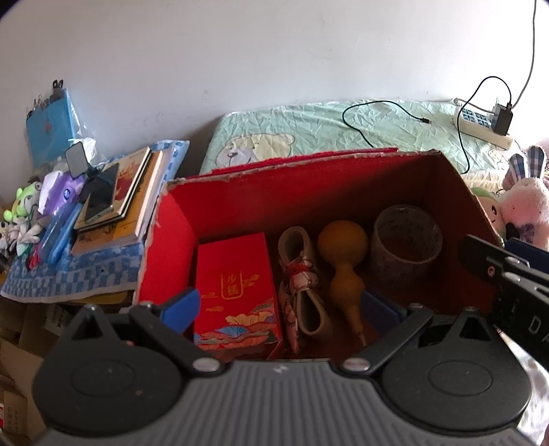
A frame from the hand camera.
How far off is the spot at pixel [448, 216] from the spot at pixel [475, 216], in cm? 5.0 centimetres.
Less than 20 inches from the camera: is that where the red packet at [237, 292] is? Yes.
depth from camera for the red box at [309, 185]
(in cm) 26.1 centimetres.
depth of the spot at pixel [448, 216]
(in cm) 23.9 centimetres.
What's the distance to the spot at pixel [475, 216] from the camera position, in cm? 18.9 centimetres.
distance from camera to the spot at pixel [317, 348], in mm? 234 millimetres.
